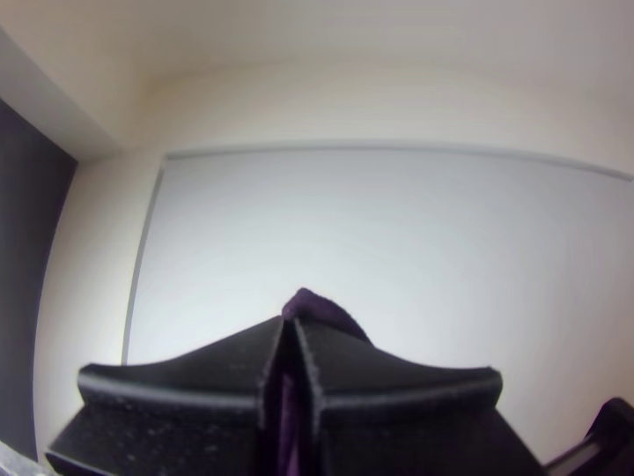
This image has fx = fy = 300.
please estimate depth for the spot at (x=523, y=197)
[mm]
Answer: 711 mm
Is it the case that the spot at (x=436, y=241) is closer to the camera than the spot at (x=215, y=61)? Answer yes or no.
Answer: yes
Please report the distance between the lens and the spot at (x=406, y=206). [mm]
Answer: 746 mm
How much distance separates the camera from the spot at (x=190, y=328), in mm?
Answer: 713 mm
